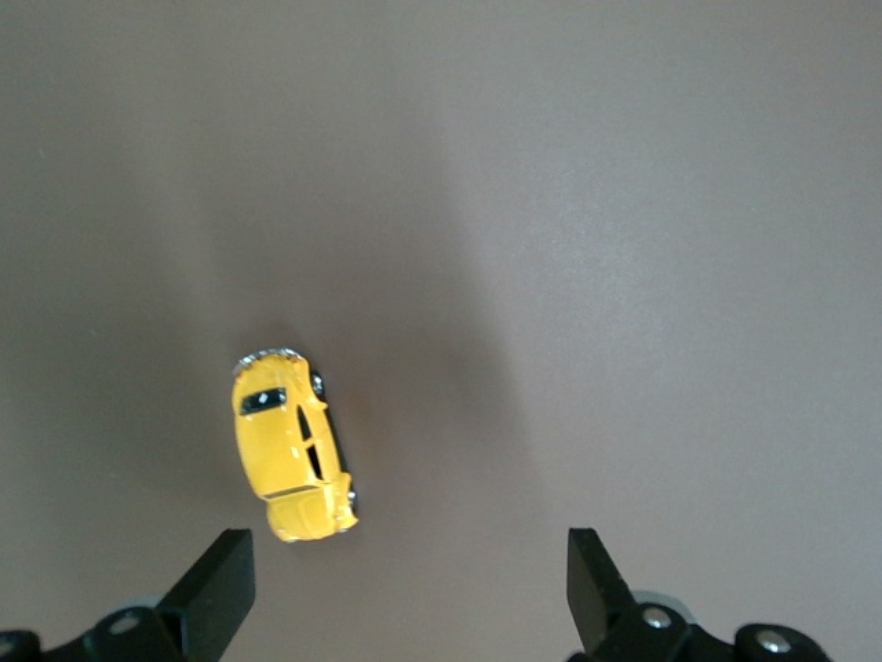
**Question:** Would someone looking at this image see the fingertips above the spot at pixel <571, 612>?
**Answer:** yes

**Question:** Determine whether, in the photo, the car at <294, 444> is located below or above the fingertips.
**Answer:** above

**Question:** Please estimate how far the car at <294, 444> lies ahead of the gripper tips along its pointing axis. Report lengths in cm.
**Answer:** 10.9 cm

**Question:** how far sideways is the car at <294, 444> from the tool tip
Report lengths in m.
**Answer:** left by 0.067 m

